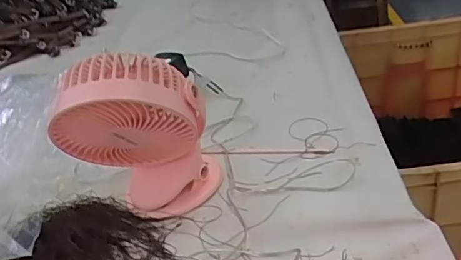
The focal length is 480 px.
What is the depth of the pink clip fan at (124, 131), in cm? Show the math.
Endpoints: (47, 127), (204, 127)
Physical size ~ 15.8 cm
Size in the image = 204 - 47 = 157 px
Distance from the camera = focal length * physical size / size in the image = 480 * 15.8 / 157 = 48.3 cm
